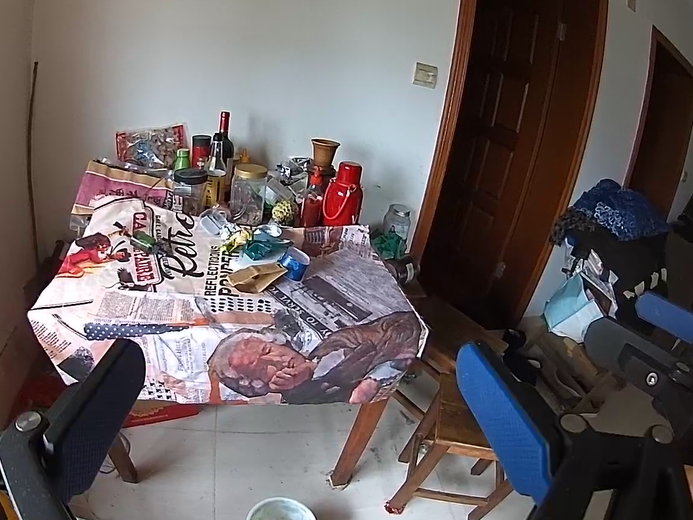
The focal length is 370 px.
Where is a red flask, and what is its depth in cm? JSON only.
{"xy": [344, 195], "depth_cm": 98.0}
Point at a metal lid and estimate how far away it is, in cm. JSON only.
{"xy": [246, 170], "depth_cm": 98.0}
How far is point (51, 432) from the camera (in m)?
0.062
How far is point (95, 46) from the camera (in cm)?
99.4
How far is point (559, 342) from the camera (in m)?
1.388
